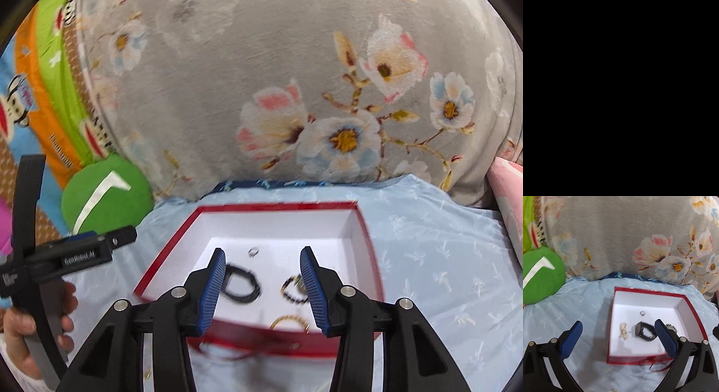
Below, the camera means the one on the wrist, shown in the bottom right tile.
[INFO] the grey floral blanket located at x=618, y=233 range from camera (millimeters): 328
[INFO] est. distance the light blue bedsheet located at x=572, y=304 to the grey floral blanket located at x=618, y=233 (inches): 14
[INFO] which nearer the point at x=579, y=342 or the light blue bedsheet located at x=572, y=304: point at x=579, y=342
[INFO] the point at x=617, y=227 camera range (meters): 0.31
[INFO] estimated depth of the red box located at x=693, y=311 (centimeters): 29
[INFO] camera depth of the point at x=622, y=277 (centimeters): 46
